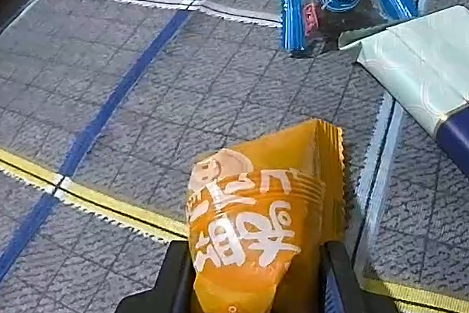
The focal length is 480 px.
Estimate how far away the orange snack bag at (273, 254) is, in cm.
11.0
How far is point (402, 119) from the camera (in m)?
0.17
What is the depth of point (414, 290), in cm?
12.4
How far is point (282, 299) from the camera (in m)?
0.10
